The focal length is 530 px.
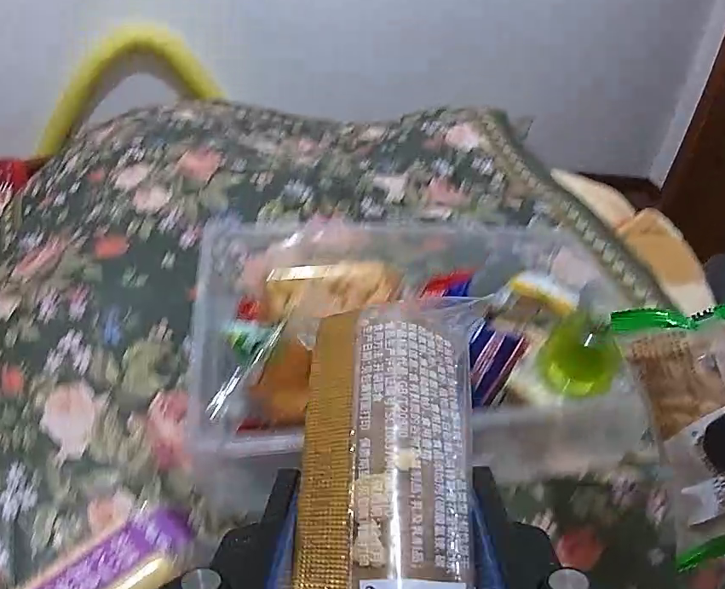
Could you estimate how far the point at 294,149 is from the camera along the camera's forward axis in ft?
2.015

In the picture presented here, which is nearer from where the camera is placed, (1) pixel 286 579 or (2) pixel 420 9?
(1) pixel 286 579

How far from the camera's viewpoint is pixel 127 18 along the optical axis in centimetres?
107.2

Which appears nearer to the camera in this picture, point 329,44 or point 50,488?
point 50,488

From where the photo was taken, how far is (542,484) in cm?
26.1

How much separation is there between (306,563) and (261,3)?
4.511 feet

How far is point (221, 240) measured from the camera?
0.299 meters

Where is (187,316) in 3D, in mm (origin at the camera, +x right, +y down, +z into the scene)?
(-117, 13, 338)

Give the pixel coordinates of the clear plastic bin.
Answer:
(251, 430)

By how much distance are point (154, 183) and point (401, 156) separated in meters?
0.288

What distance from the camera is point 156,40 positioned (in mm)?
1131

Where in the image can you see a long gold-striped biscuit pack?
[388, 533]

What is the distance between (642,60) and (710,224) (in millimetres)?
723

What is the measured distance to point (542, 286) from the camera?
30.7cm

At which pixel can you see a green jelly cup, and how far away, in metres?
(575,366), 0.269 metres

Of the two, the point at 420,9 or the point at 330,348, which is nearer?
the point at 330,348

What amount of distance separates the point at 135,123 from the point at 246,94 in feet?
2.748

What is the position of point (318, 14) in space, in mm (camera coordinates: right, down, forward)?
(-124, -745, 1250)

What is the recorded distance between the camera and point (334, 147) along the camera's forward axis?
0.653 metres

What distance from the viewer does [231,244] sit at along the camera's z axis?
303 millimetres
